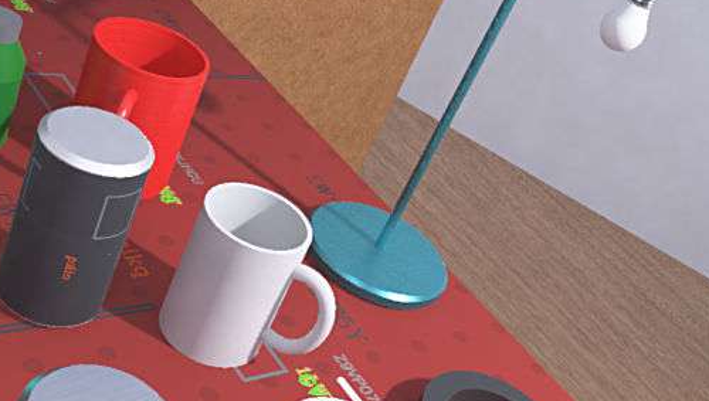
Comparing how far the mug seen at (141, 89) and the surface at (87, 157) are from the camera, the nearer is the surface at (87, 157).
Comparing how far the surface at (189, 261) and the surface at (107, 36) are from the camera, the nearer is the surface at (189, 261).
Comparing how far the surface at (53, 89) and the bulb seen at (630, 17) are from the camera, the nearer is the bulb seen at (630, 17).
Comparing how far the surface at (382, 250) and the surface at (189, 31) are from the camera, the nearer is the surface at (382, 250).
